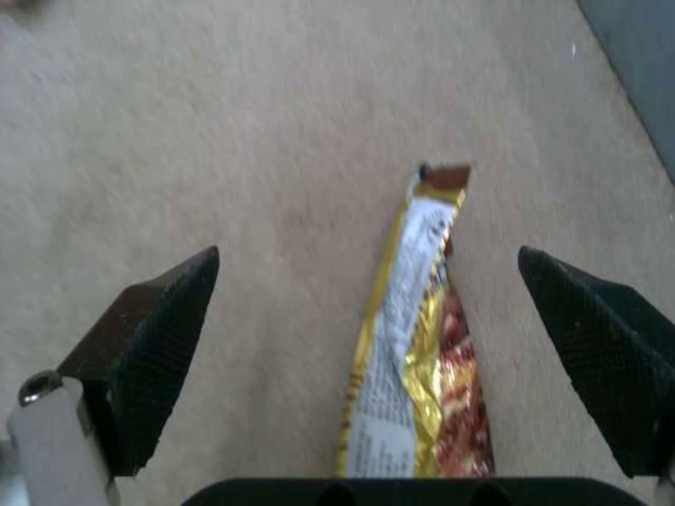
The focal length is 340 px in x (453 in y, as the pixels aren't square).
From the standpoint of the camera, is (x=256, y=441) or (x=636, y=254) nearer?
(x=256, y=441)

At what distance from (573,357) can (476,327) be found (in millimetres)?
136

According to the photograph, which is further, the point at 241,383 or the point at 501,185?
the point at 501,185

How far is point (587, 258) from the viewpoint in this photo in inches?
10.22

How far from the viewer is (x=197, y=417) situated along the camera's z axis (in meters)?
0.178

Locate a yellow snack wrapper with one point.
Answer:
(415, 330)

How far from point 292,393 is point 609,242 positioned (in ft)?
0.857

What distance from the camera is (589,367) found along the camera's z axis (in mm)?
87

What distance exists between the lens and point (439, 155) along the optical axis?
25.8 centimetres

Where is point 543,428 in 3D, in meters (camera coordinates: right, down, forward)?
(0.132, 0.085, 0.216)

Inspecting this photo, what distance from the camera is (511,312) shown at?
0.764 ft

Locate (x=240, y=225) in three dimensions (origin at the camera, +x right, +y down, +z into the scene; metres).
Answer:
(-0.060, -0.013, 0.213)

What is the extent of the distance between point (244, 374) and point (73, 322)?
90 millimetres

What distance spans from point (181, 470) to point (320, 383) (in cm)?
7.8

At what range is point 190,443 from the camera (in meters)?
0.174

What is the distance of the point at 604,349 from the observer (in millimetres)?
82

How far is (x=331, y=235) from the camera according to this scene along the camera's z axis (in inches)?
8.81
